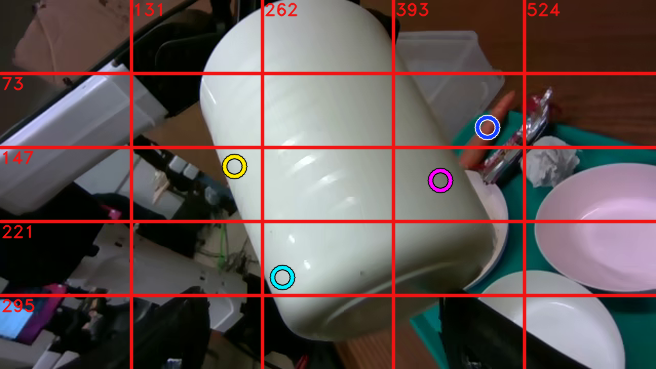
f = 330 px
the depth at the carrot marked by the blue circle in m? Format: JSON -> {"answer_m": 0.470}
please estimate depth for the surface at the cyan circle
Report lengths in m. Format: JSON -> {"answer_m": 0.075}
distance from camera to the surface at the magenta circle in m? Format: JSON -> {"answer_m": 0.075}
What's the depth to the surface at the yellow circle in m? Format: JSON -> {"answer_m": 0.090}
